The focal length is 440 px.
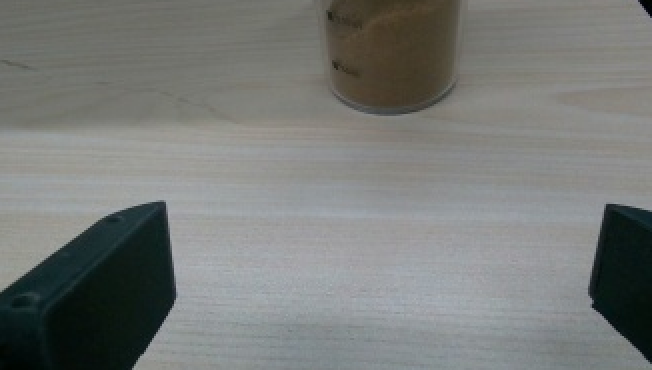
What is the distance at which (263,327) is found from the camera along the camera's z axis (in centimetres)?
14.6

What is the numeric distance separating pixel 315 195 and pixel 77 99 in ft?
0.55

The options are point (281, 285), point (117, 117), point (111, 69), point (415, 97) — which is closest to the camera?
point (281, 285)

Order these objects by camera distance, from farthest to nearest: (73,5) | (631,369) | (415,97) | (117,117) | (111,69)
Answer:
(73,5) > (111,69) > (117,117) > (415,97) > (631,369)

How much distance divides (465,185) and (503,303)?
0.05m

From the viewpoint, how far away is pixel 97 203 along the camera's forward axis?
0.643ft

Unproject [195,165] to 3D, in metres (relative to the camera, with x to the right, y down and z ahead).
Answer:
(-0.061, -0.009, 0.205)

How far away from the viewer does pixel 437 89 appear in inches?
8.27

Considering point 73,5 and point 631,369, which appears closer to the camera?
point 631,369

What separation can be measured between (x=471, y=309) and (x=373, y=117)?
0.11 m

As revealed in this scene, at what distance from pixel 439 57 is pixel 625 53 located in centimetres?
11.1

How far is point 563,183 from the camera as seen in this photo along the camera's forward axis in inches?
6.77

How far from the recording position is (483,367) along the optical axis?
129mm

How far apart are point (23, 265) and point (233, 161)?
0.09m

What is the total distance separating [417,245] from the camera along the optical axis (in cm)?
16.1

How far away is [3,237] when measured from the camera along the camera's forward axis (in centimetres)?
18.8

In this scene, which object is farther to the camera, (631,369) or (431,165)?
(431,165)

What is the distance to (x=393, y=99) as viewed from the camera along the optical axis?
0.680ft

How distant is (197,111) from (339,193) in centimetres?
10.0

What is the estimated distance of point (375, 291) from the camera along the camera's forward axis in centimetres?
15.0

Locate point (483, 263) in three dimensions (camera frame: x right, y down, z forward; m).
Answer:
(0.056, 0.028, 0.153)

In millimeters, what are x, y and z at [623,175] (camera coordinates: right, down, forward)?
(120, -4, 171)

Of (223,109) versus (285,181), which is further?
(223,109)
